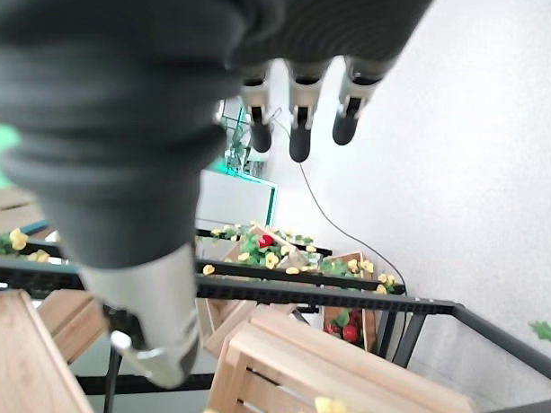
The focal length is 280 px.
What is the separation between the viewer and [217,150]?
0.221ft

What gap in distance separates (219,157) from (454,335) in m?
0.855

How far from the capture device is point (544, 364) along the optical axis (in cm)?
53.2

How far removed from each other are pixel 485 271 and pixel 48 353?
84.5 centimetres

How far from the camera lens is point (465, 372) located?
67.5 centimetres

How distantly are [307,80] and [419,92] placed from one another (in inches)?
39.38

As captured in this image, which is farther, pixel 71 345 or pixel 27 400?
pixel 71 345

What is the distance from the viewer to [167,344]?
0.253 feet

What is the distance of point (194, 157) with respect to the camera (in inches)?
2.40

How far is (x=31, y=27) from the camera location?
0.039 meters

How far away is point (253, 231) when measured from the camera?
39.20 inches

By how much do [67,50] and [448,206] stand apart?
0.919 m

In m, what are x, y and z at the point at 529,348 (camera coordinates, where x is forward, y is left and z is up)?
(0.568, -0.499, -0.281)

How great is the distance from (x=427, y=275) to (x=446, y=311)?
14.7 centimetres

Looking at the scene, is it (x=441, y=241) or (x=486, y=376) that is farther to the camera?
(x=441, y=241)

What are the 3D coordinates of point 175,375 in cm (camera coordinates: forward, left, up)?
(9.1, 3.3, -5.6)

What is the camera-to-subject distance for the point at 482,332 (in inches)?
25.20

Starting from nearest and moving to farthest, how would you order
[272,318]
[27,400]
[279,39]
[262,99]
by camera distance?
[279,39]
[262,99]
[27,400]
[272,318]

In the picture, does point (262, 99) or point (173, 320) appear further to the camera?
point (262, 99)

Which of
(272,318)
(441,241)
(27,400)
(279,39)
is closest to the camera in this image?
(279,39)

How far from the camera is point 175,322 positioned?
77 mm

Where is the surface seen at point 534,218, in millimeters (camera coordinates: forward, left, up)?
(633, -551, -27)

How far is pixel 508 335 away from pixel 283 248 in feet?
1.768
